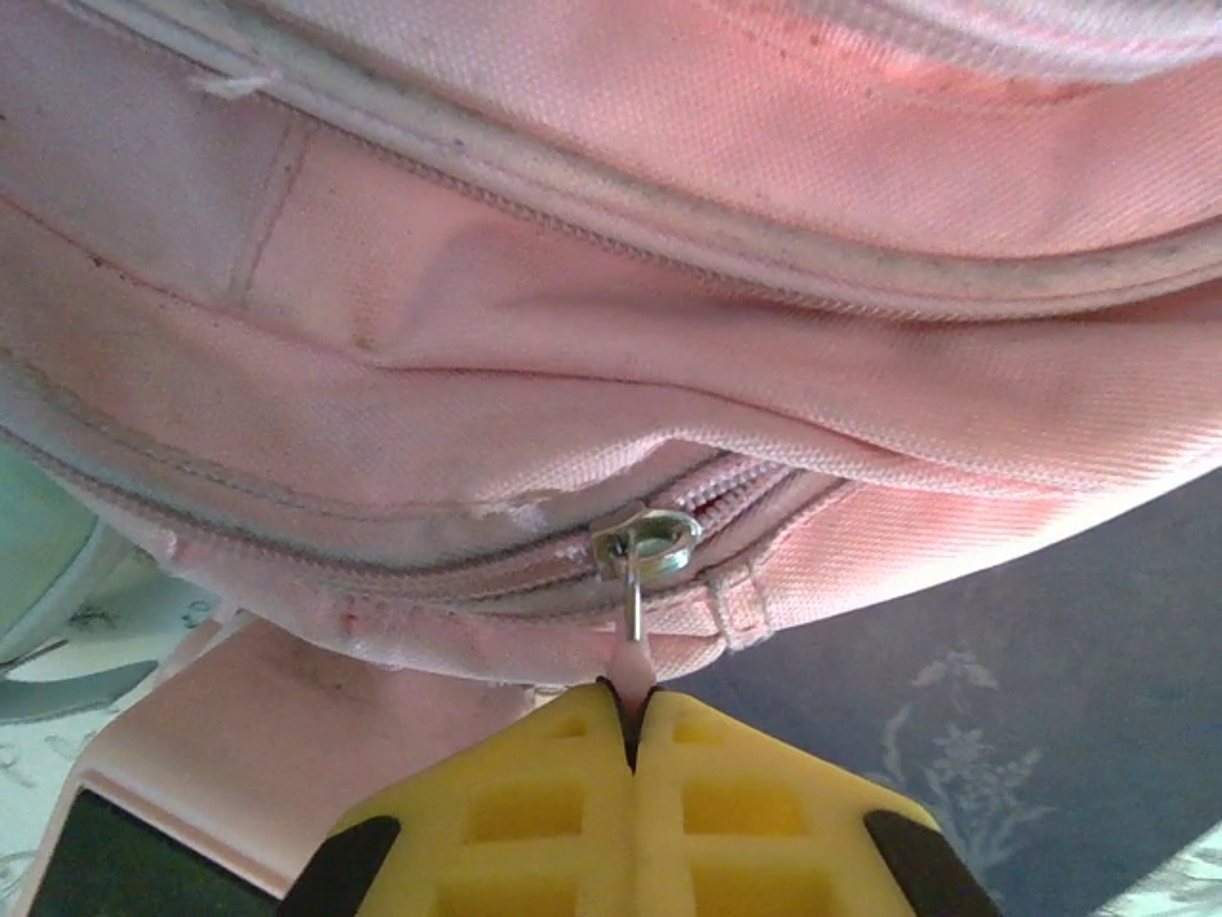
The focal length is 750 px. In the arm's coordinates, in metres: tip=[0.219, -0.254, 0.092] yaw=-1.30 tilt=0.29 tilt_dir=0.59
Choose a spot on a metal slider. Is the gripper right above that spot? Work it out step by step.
Metal slider: pixel (644, 545)
Where the gripper would land: (635, 707)
Gap right in the image ≈ 0.003 m
Gap up in the image ≈ 0.024 m
Image right, in the arm's axes = (cos(yaw), sin(yaw)) = (cos(-1.30), sin(-1.30)) = (0.267, -0.964)
Image up, in the arm's axes = (-sin(yaw), cos(yaw)) = (0.964, 0.267)
Move = gap right · image right + gap up · image up = 0.003 · (0.267, -0.964) + 0.024 · (0.964, 0.267) = (0.024, 0.004) m
New position = tip + move = (0.219, -0.254) + (0.024, 0.004) = (0.243, -0.250) m
Distance to move = √(0.024² + 0.004²) = 0.024 m
Lined up (within 0.02 m)? 0.024 ≥ 0.02, so no
